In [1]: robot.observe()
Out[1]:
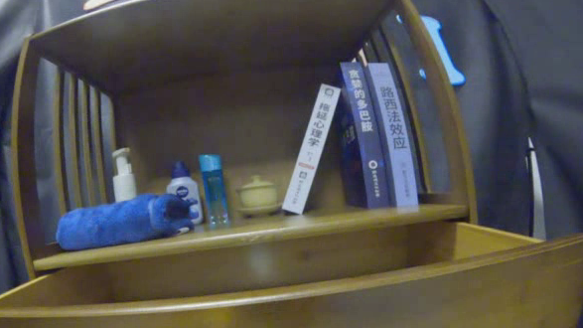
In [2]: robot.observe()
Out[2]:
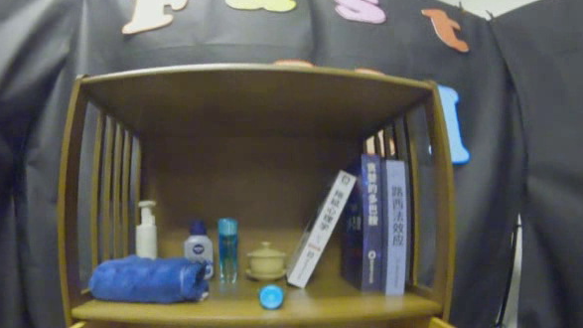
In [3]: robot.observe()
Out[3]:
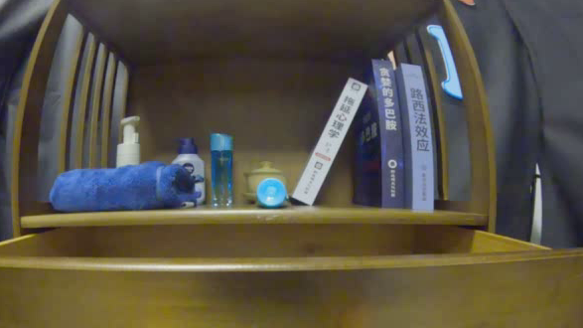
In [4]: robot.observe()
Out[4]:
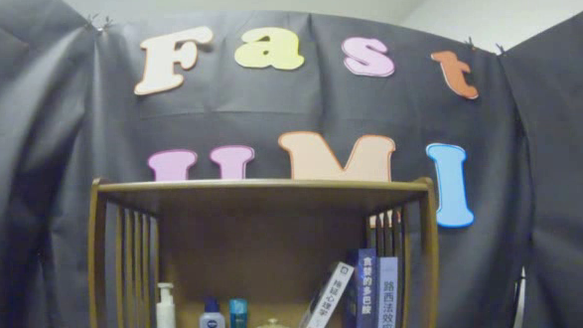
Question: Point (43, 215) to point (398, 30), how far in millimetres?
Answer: 1539 mm

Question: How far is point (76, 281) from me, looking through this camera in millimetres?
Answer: 702 mm

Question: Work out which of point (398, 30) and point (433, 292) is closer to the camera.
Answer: point (433, 292)

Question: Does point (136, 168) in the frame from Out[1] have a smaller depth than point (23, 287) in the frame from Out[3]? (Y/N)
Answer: N

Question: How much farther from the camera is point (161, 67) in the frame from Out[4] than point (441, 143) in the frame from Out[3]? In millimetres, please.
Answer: 636 mm

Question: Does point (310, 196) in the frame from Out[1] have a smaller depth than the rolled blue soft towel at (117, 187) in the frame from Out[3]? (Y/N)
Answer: N

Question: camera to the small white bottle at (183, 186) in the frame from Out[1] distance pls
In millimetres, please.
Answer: 590 mm

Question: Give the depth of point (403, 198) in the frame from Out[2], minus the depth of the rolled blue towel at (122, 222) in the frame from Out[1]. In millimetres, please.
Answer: 176 mm

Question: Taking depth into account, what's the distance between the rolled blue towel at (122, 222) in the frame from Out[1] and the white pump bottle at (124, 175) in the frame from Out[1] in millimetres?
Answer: 234 mm

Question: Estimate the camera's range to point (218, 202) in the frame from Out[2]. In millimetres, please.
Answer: 731 mm

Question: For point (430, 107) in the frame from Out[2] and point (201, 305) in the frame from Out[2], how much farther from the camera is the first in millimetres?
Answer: 104 mm

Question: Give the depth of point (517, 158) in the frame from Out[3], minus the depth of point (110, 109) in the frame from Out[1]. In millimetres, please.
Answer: 218 mm

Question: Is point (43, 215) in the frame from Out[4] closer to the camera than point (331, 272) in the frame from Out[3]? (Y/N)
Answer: N

